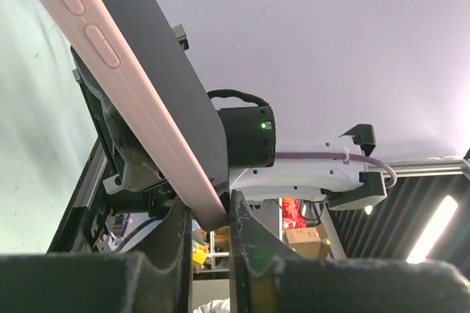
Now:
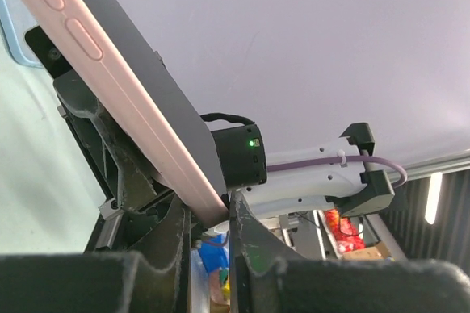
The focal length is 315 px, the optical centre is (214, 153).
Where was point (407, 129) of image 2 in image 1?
[385, 129]
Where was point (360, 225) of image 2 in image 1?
[304, 206]
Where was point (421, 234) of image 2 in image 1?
[357, 221]
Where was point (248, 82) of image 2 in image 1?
[248, 54]
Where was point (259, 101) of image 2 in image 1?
[255, 75]
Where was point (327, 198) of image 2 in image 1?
[322, 190]
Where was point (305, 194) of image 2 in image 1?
[303, 183]
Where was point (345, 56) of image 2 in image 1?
[349, 46]
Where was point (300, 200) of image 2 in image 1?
[295, 188]
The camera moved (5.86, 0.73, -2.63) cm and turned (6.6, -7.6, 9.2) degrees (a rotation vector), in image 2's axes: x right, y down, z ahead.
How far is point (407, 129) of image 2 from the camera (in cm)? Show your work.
In image 1: (385, 129)
Lens distortion: small
With the camera's turn undone = (385, 129) rotated by (-6.6, 7.6, -9.2) degrees = (438, 132)
Parallax in x = 438 − 407 = 31 px
Pixels from centre = 438 − 214 = 224 px
Depth = (focal length × move right − pixels from centre × move ahead) ÷ parallax = (315 × 5.86 − 224 × (-2.63)) ÷ 31 = (1845.9 − (-589.12)) ÷ 31 = 2435.02 ÷ 31 = 78.5 cm
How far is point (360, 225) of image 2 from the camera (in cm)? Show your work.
In image 1: (304, 206)
Lens distortion: small
With the camera's turn undone = (304, 206) rotated by (-6.6, 7.6, -9.2) degrees = (365, 228)
Parallax in x = 365 − 360 = 5 px, too small to triangulate
Depth by eye ≈ 434.5 cm
